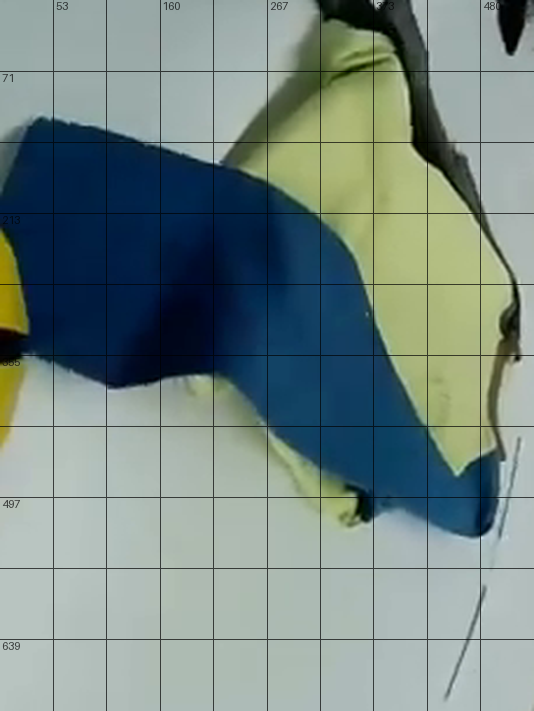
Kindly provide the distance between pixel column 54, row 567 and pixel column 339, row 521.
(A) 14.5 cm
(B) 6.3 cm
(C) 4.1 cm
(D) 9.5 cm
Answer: A
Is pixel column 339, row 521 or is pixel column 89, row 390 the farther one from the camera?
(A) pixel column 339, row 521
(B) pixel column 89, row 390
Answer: A
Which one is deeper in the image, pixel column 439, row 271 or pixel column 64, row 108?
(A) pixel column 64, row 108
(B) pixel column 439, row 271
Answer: B
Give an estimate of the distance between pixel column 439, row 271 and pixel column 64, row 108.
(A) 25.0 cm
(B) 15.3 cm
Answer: A
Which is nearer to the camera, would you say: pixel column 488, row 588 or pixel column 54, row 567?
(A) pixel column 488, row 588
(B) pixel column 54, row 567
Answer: B
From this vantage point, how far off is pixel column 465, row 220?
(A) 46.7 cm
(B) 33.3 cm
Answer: B
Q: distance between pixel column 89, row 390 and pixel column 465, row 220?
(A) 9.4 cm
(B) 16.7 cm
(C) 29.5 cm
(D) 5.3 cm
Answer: C
